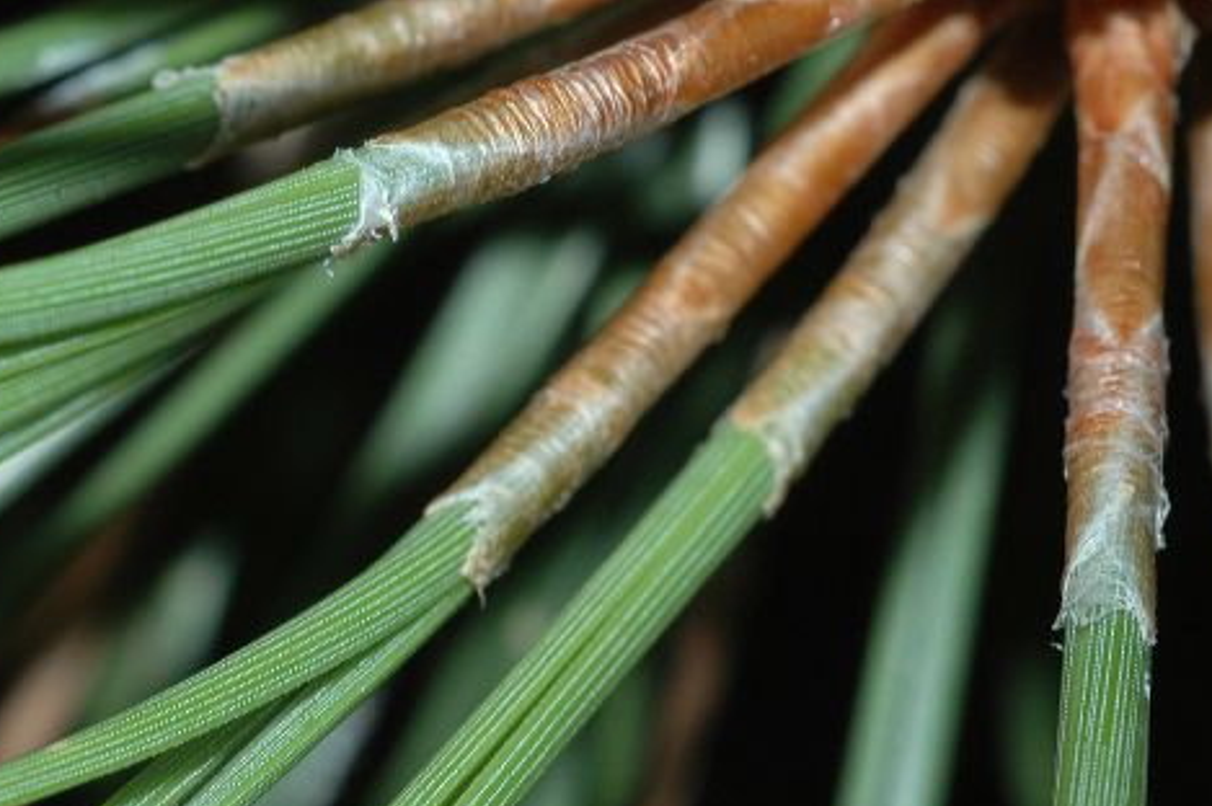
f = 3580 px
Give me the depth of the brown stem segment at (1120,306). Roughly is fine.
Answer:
Its depth is about 8 cm.
